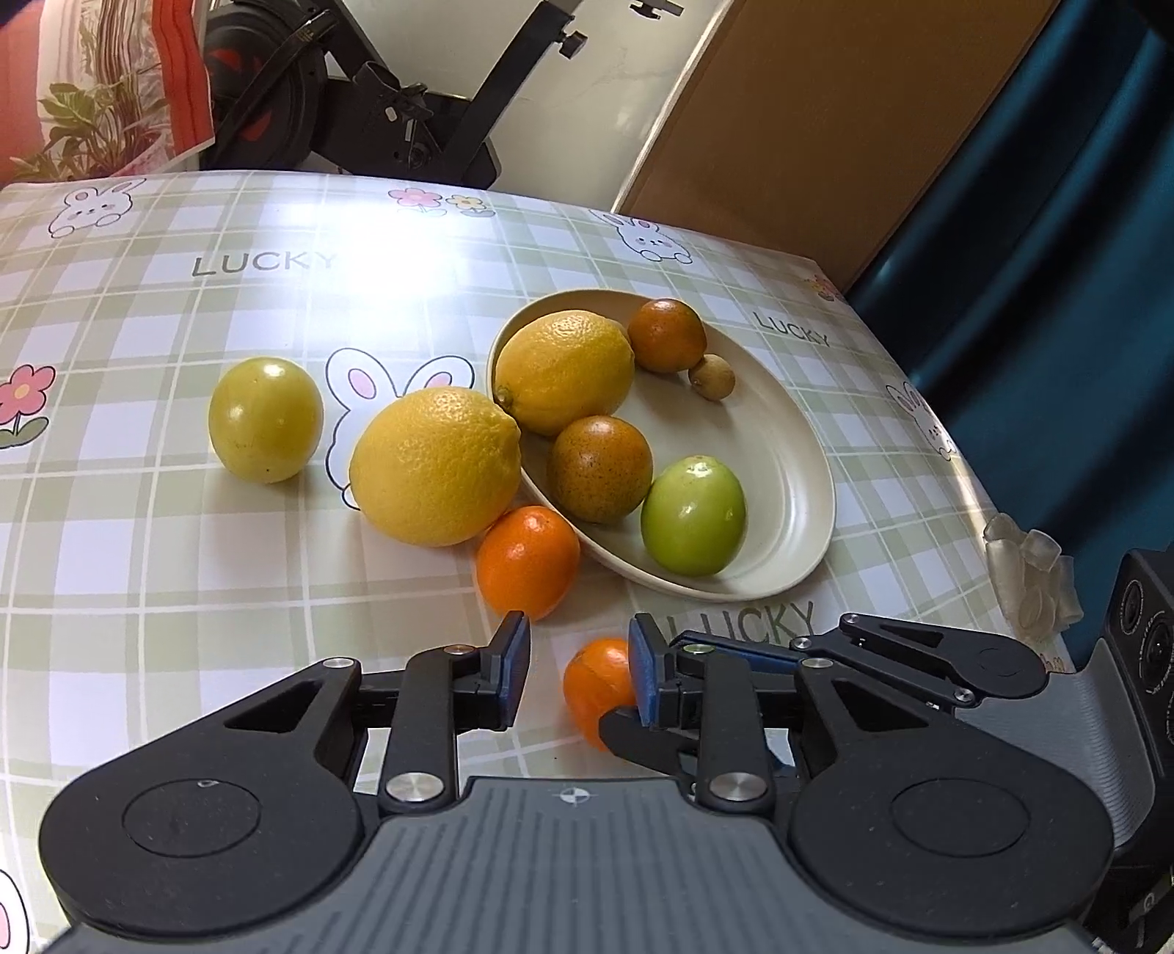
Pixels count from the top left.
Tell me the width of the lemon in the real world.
6.0 cm
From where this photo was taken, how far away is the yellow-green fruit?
16.7 cm
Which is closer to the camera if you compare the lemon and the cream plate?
The lemon
